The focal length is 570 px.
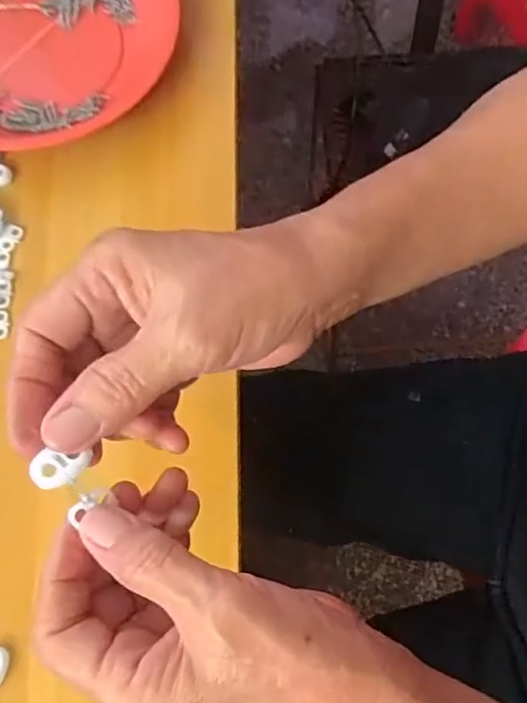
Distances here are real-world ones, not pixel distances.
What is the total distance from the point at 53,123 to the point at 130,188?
0.070 meters

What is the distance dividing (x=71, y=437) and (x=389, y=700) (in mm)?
151

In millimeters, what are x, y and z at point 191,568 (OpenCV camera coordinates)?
(-24, 76, 192)

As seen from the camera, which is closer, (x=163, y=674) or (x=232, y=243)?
(x=163, y=674)

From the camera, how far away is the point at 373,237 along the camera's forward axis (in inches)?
9.71

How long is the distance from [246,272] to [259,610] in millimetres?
121

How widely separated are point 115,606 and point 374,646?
0.102 m

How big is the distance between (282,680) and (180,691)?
3.5 cm

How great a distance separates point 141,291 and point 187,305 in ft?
0.076

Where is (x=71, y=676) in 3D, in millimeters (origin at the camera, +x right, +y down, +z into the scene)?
(-66, 114, 191)

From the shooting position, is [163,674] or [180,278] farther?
[180,278]

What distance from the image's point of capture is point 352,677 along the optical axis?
18.3 cm

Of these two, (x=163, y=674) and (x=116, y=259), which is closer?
(x=163, y=674)

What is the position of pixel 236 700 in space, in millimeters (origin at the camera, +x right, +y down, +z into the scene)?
(-9, 121, 181)

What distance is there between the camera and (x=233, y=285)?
0.712ft

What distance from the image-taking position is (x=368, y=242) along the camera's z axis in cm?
24.6

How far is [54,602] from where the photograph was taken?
0.661ft

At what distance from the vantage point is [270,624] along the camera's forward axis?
18.1 centimetres

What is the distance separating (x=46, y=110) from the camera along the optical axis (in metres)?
0.433

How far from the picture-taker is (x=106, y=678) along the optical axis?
187 millimetres

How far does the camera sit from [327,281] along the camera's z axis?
0.235 m
